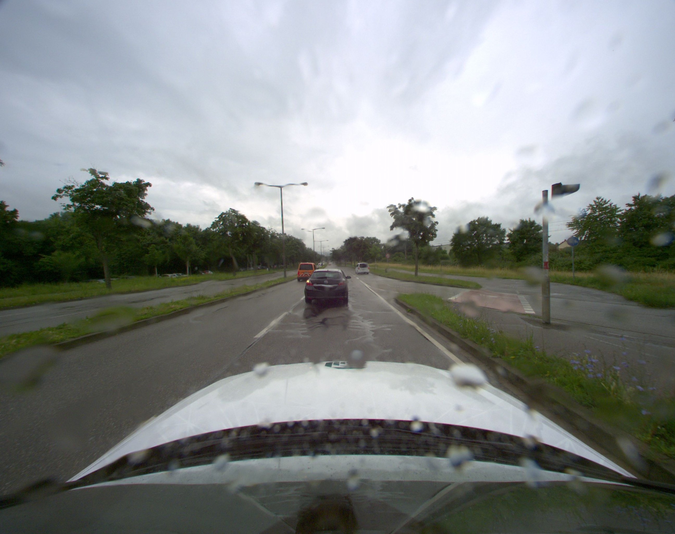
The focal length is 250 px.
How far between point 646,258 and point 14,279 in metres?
78.3

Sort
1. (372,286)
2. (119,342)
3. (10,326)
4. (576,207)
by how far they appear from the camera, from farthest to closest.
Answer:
(576,207) > (372,286) > (10,326) > (119,342)

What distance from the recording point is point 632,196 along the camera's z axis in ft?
118

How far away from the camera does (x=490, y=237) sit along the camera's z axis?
52.0 metres

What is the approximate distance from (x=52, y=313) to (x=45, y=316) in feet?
3.68

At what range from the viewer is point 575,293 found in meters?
12.8

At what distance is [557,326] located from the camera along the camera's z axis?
5853mm

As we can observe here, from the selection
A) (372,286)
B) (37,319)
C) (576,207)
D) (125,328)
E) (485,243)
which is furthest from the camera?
(485,243)

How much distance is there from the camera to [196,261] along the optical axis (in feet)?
211

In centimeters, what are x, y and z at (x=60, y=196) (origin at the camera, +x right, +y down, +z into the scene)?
(-1987, -477, 1778)

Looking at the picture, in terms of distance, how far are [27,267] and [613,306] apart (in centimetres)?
5560

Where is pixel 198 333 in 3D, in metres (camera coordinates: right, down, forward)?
(-3.32, 1.56, 5.84)

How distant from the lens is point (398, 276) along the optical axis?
28715mm

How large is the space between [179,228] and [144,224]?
64.1m

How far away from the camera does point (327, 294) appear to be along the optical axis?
29.2 feet

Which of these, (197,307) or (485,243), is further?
(485,243)

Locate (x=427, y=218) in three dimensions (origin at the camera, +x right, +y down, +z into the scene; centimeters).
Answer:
(864, -471, 2551)

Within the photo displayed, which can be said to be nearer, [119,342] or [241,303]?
[119,342]

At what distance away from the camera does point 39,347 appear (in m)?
4.55

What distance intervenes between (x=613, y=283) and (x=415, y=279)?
12.9 m

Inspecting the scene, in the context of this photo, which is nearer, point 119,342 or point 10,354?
point 10,354

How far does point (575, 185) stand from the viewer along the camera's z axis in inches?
229

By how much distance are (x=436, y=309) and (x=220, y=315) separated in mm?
6780
